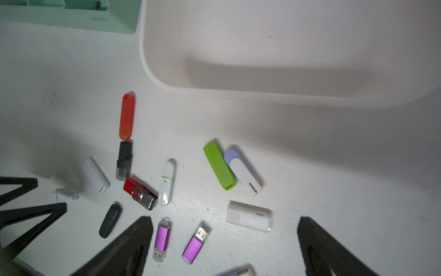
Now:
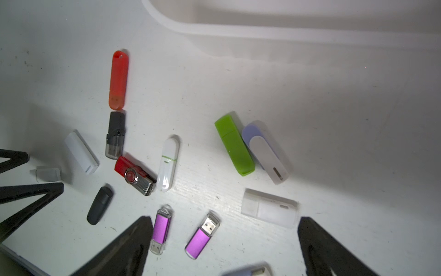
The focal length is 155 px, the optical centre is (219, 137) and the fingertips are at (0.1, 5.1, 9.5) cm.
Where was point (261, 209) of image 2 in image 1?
[242, 218]
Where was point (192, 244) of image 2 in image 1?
[188, 250]
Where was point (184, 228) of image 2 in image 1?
[181, 237]
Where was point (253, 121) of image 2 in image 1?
[232, 145]
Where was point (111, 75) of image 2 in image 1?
[121, 112]
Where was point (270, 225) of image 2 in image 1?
[251, 230]
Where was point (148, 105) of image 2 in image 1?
[150, 135]
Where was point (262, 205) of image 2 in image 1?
[243, 214]
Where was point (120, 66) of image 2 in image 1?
[128, 105]
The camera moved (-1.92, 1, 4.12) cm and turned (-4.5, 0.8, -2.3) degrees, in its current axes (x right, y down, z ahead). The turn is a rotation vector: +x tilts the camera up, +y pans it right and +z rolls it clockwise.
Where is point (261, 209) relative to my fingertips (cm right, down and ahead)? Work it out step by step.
In image 1: (242, 218)
Lens distortion: small
Corrected for the turn = (242, 218) rotated by (4.5, -0.8, 2.3) degrees = (236, 204)
Disparity in x = 236 - 261 = -25 px
Pixels from centre = 236 - 219 = 17 px
Depth = (focal length · move right - pixels from centre · move ahead) / disparity = (155 · (-1.92) - 17 · 4.12) / (-25) = (-297.6 - 70.04) / (-25) = -367.64 / (-25) = 14.7 cm
Right of the camera ≈ 4.0 cm
Down from the camera ≈ 6.4 cm
From the fingertips = (right, down, depth) - fingertips = (4.0, 6.4, 14.7) - (0.1, 5.1, 9.5) = (3.9, 1.3, 5.2) cm
Between the fingers? no
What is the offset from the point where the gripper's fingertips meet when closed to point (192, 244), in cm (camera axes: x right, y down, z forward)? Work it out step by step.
In image 1: (188, 250)
Lens distortion: small
Corrected for the turn = (188, 250) rotated by (4.5, -0.8, 2.3) degrees = (183, 231)
Disparity in y = 231 - 244 = -13 px
Pixels from centre = 231 - 137 = 94 px
Depth = (focal length · move down - pixels from centre · move ahead) / disparity = (155 · 1 - 94 · 4.12) / (-13) = (155 - 387.28) / (-13) = -232.28 / (-13) = 17.9 cm
Right of the camera ≈ -3.1 cm
Down from the camera ≈ 11.6 cm
From the fingertips = (right, down, depth) - fingertips = (-3.1, 11.6, 17.9) - (0.1, 5.1, 9.5) = (-3.2, 6.5, 8.4) cm
Between the fingers? no
